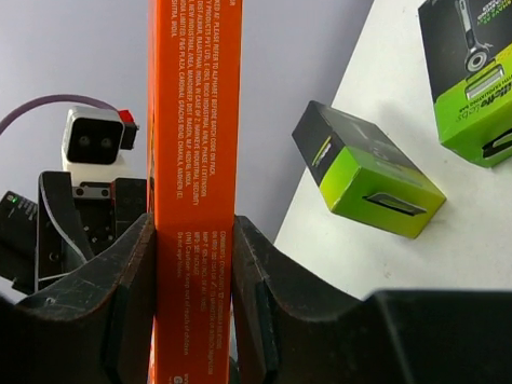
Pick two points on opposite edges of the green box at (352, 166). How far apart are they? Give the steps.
Physical size ≈ 19.5 cm
Endpoints: (303, 115), (418, 234)
Size in the image = √((418 − 303)² + (234 − 115)²) = 165 px
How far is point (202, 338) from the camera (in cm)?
13.2
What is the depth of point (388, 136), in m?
0.522
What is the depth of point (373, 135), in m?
0.500
